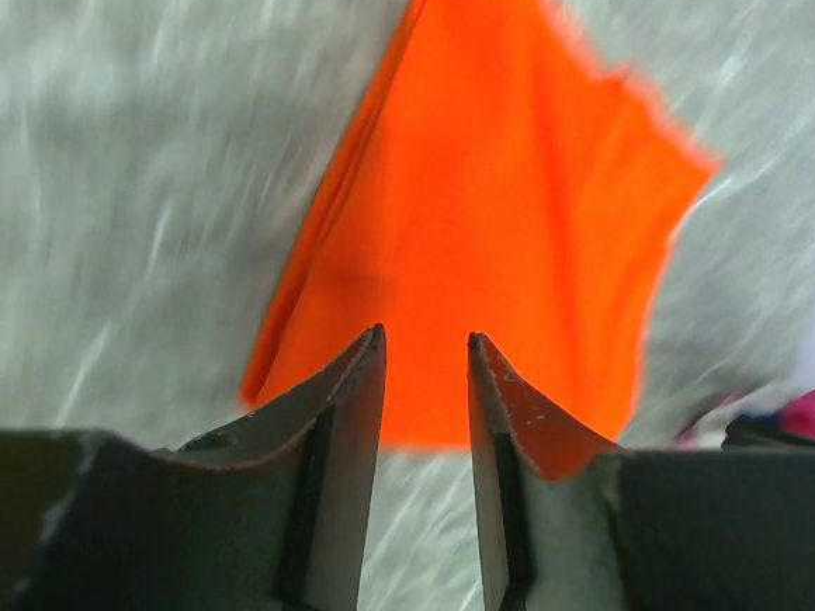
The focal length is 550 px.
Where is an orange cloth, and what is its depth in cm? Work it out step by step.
Position in the image: (503, 195)
Opposite edges: (420, 447), (565, 31)
Span in the image = sqrt((565 - 420)^2 + (447 - 31)^2) = 441 px
True span: about 21.7 cm
Depth = focal length * true span / span in the image = 550 * 21.7 / 441 = 27.1 cm
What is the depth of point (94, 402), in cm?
19.4
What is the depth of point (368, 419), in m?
0.115
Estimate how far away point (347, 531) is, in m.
0.095
